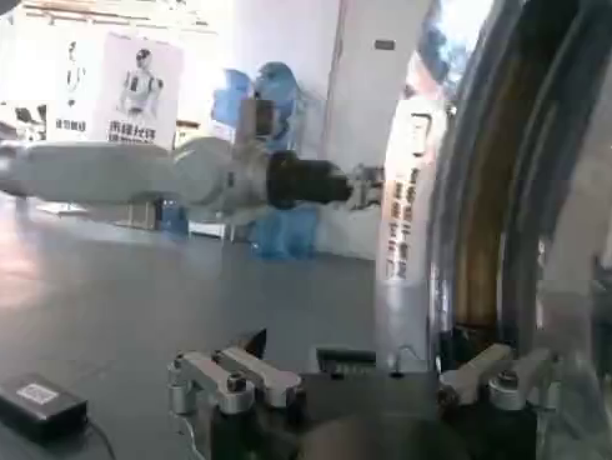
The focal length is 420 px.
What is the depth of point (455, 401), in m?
0.135
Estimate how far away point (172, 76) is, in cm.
197.5
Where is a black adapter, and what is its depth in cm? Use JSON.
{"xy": [29, 403], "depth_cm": 68.5}
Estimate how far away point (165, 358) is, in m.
0.974
